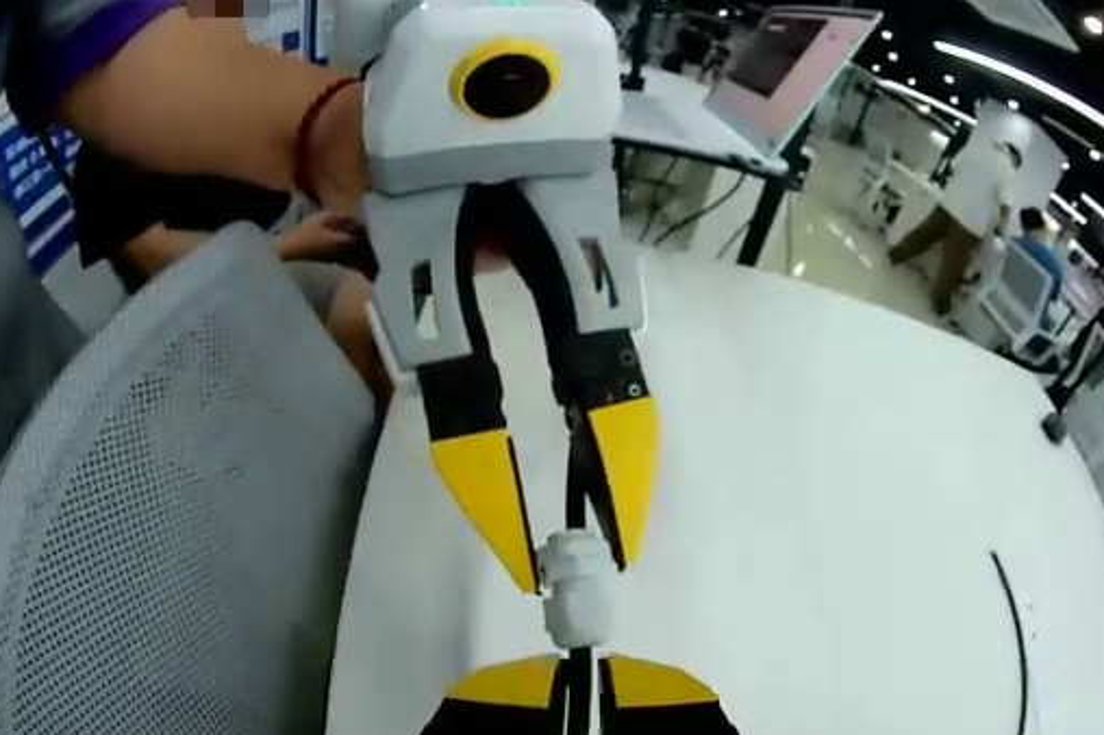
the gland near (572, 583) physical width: 2.0 centimeters
